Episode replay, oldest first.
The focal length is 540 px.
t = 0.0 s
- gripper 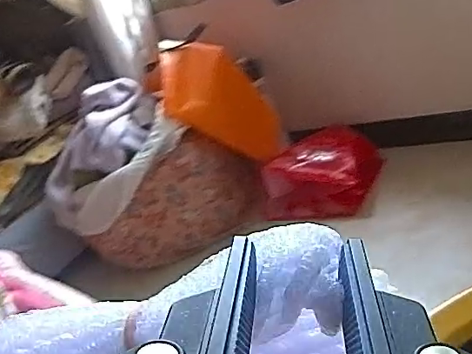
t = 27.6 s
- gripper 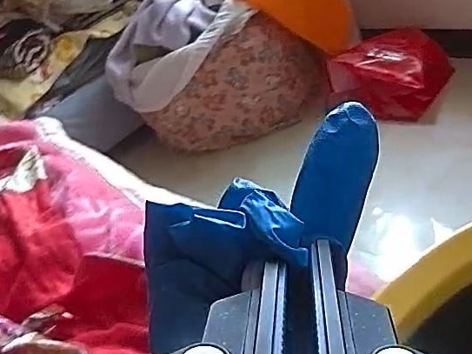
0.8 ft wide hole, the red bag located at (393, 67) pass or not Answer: no
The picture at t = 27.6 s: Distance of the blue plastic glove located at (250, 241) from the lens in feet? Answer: 0.4 ft
